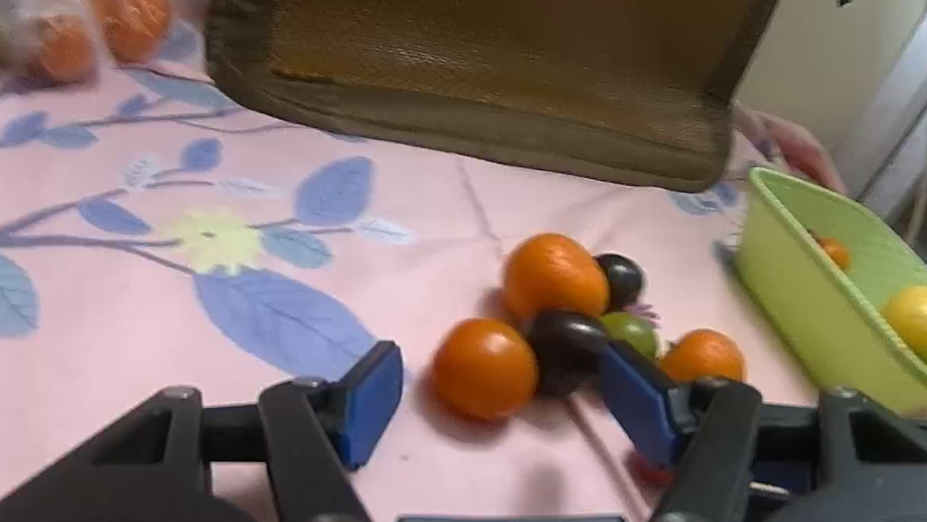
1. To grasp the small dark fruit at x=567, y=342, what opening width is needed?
I'd say 2 cm.
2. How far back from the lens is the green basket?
The green basket sits about 25 cm away.
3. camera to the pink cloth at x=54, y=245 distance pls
Somewhere near 14 cm.
